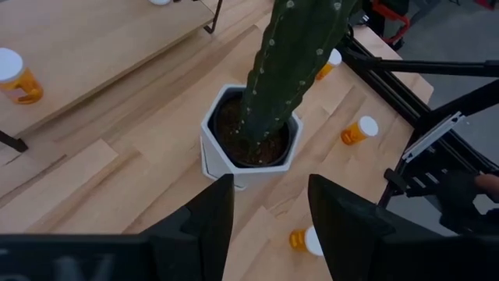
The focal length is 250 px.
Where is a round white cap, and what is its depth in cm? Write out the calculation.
Pixel: (368, 125)
Edge pixels: (368, 116), (368, 136)
Size in the image = 136 - 116 = 20 px
True size ≈ 4.2 cm
Depth = focal length · true size / size in the image = 250 · 4.2 / 20 = 52.5 cm
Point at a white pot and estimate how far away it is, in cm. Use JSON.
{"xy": [219, 166], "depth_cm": 34.3}
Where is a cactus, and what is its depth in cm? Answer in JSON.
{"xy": [306, 30], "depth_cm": 18.3}
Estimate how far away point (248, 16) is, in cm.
60.2
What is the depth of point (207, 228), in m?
0.063
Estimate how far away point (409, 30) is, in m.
2.456
